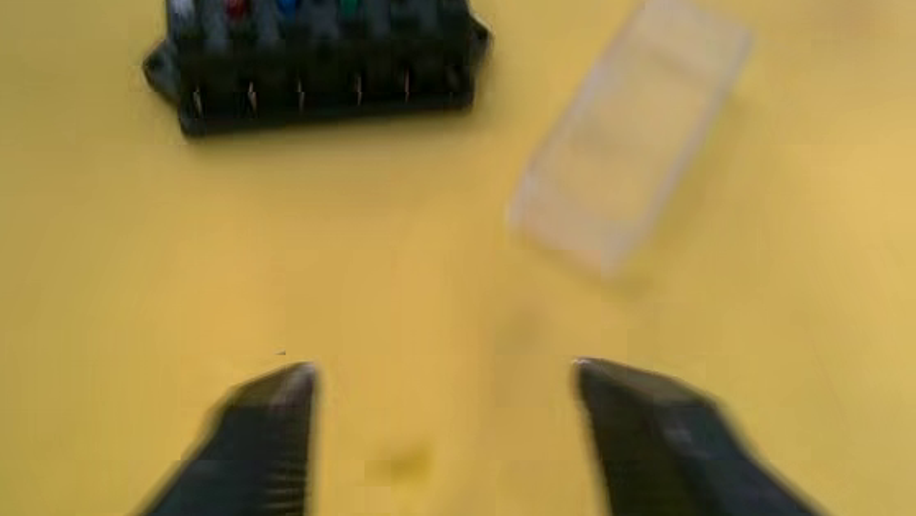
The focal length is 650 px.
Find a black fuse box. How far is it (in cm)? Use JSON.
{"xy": [286, 40], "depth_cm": 17.1}
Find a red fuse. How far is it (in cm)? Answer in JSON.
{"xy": [235, 4], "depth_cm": 16.9}
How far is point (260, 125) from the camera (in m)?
0.188
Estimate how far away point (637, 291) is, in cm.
16.4
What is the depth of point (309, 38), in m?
0.172
